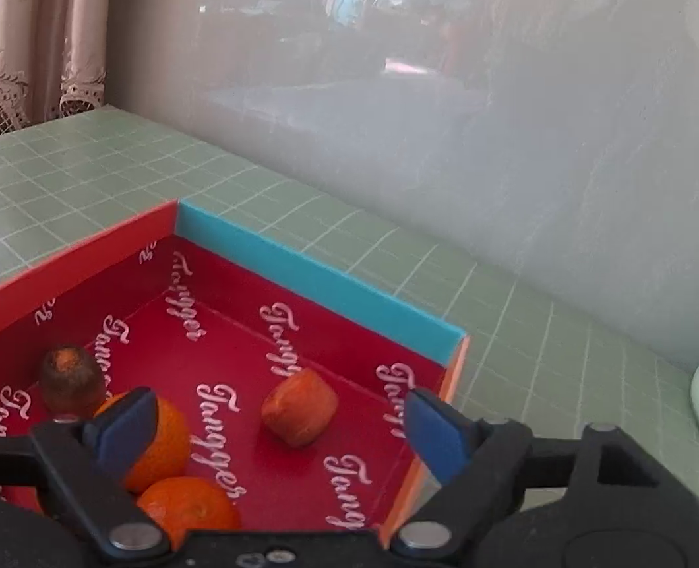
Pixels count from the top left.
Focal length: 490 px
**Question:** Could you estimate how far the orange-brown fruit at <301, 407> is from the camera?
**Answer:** 20.6 centimeters.

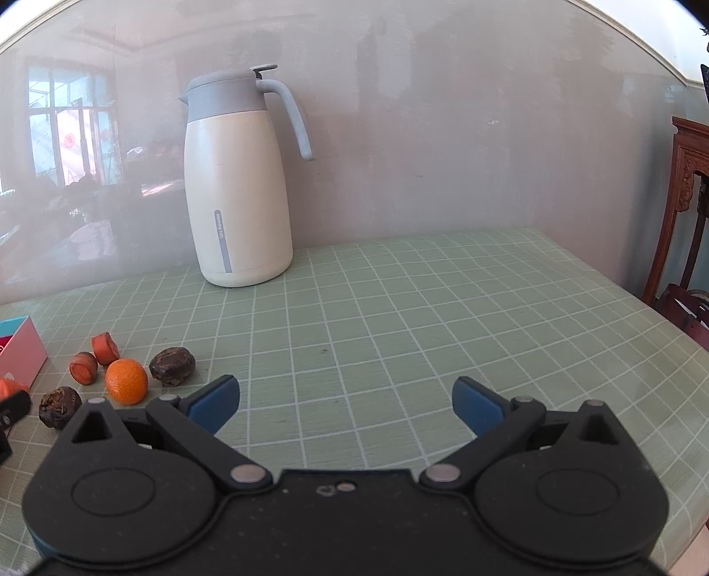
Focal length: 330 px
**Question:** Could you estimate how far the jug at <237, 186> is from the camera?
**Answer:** 34.1 centimeters.

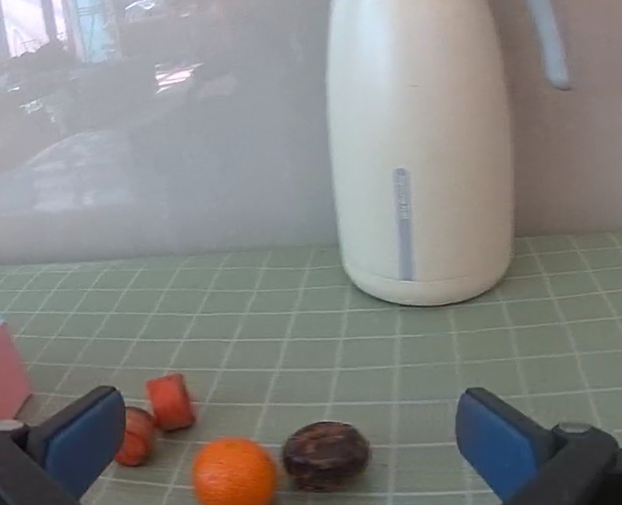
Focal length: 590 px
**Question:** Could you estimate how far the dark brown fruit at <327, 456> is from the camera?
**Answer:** 25.7 centimeters.

